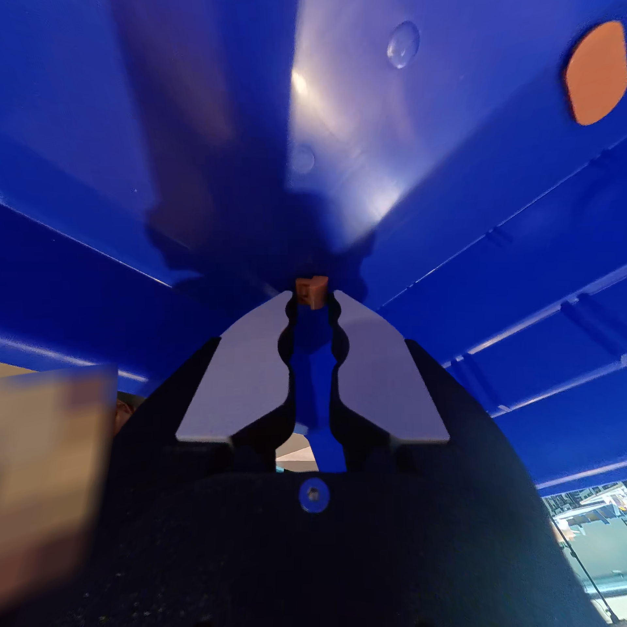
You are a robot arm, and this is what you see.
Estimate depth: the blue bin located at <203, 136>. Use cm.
9.0 centimetres or so.
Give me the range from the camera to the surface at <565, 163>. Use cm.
The camera is 11.5 centimetres from the surface at <565, 163>.
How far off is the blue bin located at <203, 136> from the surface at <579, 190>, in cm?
15.6 centimetres
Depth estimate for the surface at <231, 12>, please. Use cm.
Roughly 7.2 centimetres.
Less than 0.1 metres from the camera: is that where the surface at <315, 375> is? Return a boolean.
false
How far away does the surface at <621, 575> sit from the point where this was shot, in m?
The camera is 3.597 metres from the surface at <621, 575>.
